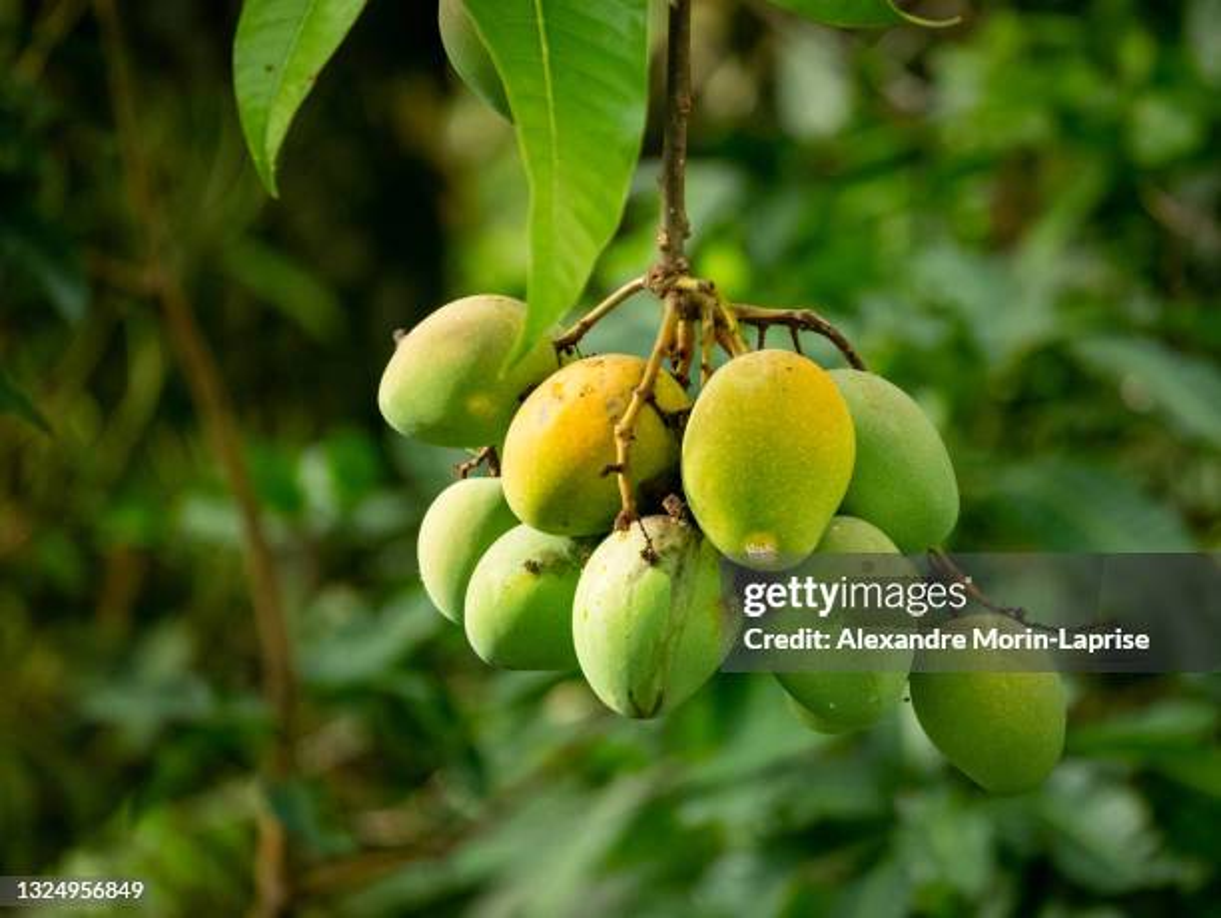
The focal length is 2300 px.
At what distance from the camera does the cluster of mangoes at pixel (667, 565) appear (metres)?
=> ~0.942 m
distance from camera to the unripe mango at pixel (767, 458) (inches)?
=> ~37.1 in
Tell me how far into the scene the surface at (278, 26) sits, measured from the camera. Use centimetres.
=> ~98.7 cm
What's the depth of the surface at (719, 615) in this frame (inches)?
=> ~37.6 in
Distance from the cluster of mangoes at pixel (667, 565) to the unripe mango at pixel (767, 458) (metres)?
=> ~0.060 m
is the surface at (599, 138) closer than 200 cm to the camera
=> yes
